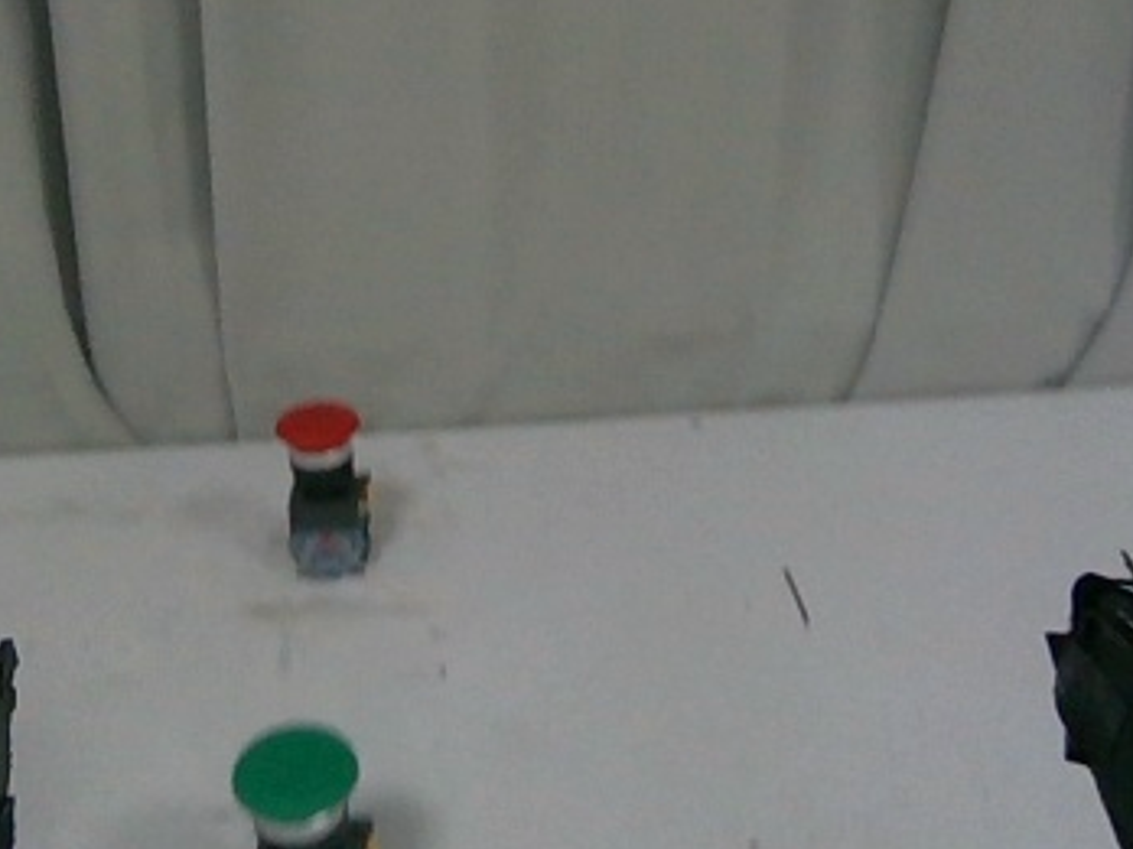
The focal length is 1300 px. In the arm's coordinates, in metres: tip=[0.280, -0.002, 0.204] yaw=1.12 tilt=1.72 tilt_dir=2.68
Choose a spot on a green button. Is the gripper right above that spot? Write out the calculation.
Green button: pixel (297, 772)
Where the gripper would land: below the picture
Error right in the picture ≈ -0.047 m
Error up in the picture ≈ 0.223 m
Picture right, in the arm's axes = (cos(yaw), sin(yaw)) = (cos(1.12), sin(1.12)) = (0.436, 0.900)
Picture up, in the arm's axes = (-sin(yaw), cos(yaw)) = (-0.900, 0.436)
Move = error right · picture right + error up · picture up = -0.047 · (0.436, 0.900) + 0.223 · (-0.900, 0.436) = (-0.221, 0.055) m
Goal = tip + move = (0.280, -0.002) + (-0.221, 0.055) = (0.059, 0.053) m
Distance to move = √((-0.221)² + 0.055²) = 0.228 m
Lined up (within 0.02 m)? 0.228 ≥ 0.02, so no
